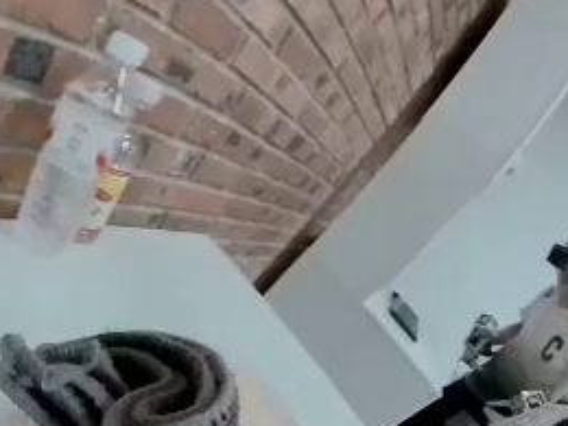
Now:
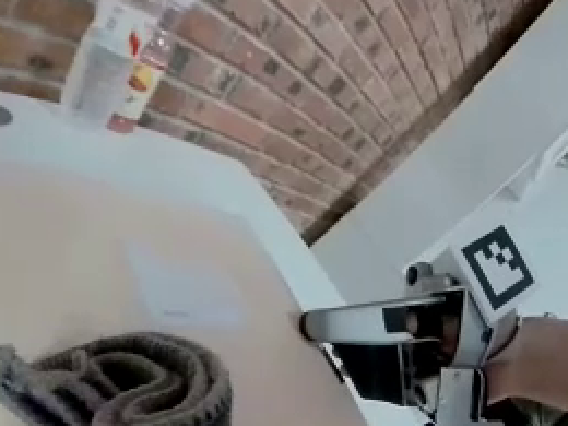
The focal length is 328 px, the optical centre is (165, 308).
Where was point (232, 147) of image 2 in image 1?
[195, 220]
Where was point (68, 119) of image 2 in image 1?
[30, 244]
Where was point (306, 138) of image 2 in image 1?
[265, 195]
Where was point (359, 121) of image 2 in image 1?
[314, 168]
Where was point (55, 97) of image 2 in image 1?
[11, 214]
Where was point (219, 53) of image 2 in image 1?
[182, 135]
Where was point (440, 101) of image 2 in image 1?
[387, 133]
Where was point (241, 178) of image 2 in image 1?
[211, 258]
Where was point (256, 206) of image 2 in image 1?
[232, 292]
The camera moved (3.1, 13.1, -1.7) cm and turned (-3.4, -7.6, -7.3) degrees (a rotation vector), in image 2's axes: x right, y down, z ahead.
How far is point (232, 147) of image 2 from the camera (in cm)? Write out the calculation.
In image 1: (195, 220)
Lens distortion: too large to triangulate
Depth ≈ 62.7 cm
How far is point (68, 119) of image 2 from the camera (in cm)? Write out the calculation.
In image 1: (30, 244)
Lens distortion: too large to triangulate
Depth ≈ 36.5 cm
